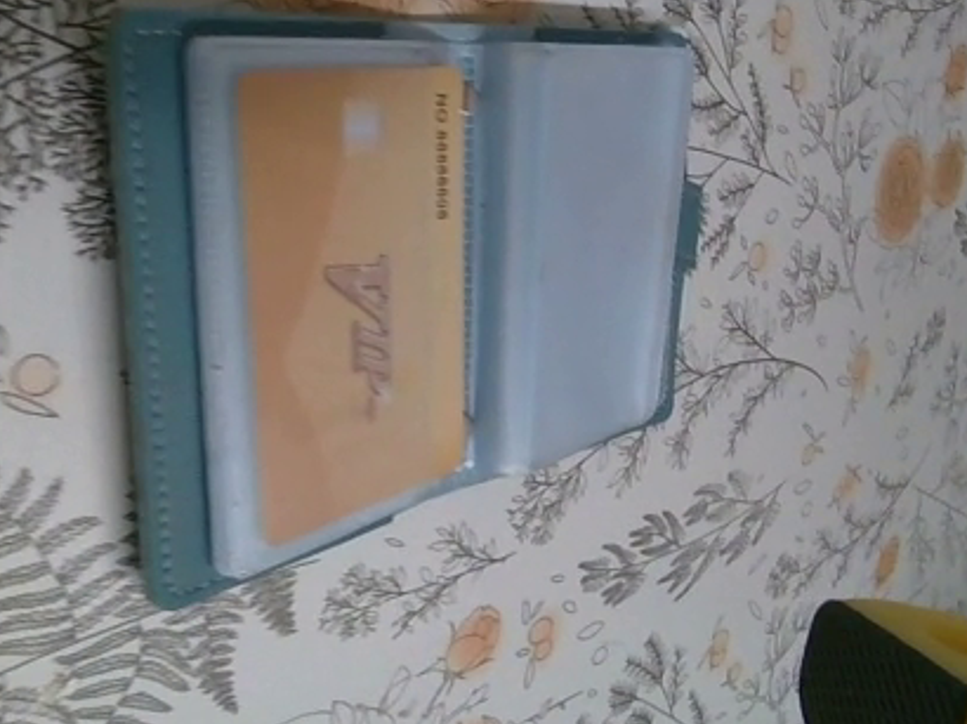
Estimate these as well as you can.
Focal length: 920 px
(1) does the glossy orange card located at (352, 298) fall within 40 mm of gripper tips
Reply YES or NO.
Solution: NO
